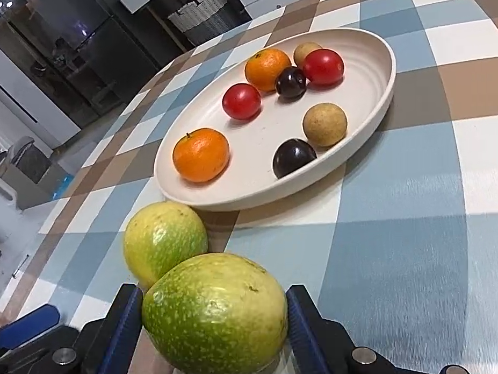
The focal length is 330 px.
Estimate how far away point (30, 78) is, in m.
2.543
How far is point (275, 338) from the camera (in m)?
0.103
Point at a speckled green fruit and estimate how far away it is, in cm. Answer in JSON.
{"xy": [216, 313], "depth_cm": 9.9}
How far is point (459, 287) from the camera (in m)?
0.099
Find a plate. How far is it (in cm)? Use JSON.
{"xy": [255, 177], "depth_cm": 21.3}
